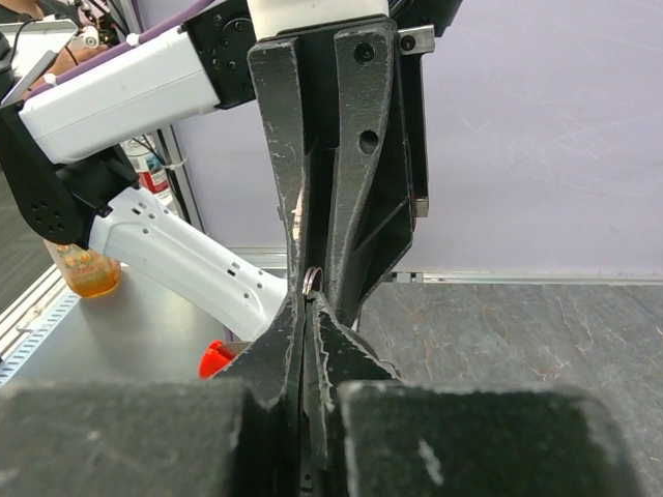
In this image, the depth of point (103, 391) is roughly 3.2 centimeters.
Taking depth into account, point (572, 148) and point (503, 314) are 24.2 centimeters apart.
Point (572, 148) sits 61.5 centimeters from the camera.
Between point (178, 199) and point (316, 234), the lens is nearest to point (316, 234).
